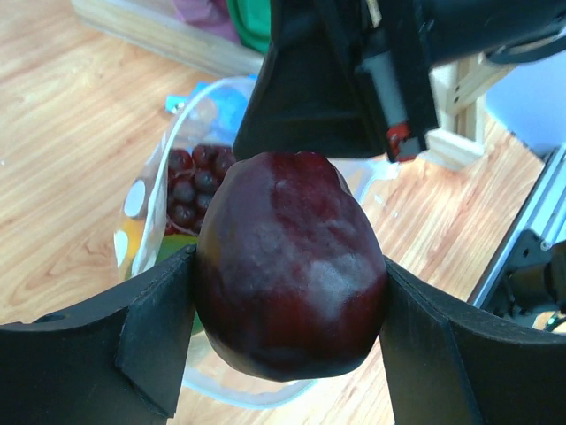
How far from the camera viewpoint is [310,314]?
0.326 ft

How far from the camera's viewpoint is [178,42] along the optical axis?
1.400ft

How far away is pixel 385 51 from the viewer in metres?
0.107

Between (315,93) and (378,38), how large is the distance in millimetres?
40

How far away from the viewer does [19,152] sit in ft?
1.206

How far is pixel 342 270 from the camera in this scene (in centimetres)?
10.4

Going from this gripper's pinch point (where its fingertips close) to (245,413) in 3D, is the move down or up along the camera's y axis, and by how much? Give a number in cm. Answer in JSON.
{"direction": "down", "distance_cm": 18.0}

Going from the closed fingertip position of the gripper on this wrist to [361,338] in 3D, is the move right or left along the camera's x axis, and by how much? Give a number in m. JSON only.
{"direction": "right", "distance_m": 0.023}

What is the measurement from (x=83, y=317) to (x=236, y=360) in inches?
1.87

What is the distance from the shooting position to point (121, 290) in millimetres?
95

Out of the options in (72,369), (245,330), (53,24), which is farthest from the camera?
(53,24)

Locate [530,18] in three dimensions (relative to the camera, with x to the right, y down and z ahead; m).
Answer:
(0.073, -0.060, 0.103)

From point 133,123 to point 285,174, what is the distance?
364 millimetres

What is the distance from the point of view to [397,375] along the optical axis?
0.110m

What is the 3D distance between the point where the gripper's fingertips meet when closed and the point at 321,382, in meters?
0.280

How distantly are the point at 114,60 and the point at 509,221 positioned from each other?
1.980ft

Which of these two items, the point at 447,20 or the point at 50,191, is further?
the point at 50,191

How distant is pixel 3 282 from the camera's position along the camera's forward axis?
32.6 cm

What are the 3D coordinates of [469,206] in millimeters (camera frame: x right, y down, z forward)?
(269, -13, 511)

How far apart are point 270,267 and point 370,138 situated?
7.9 centimetres

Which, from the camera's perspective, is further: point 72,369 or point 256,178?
point 256,178

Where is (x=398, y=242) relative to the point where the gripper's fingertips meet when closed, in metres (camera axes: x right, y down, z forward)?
(0.147, 0.017, 0.309)

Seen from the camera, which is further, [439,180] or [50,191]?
[439,180]

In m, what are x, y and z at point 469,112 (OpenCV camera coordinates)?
(0.275, -0.156, 0.520)

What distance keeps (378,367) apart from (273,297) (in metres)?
0.350

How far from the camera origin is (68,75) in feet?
1.344

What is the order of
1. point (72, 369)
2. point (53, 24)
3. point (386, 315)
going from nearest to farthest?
point (72, 369), point (386, 315), point (53, 24)
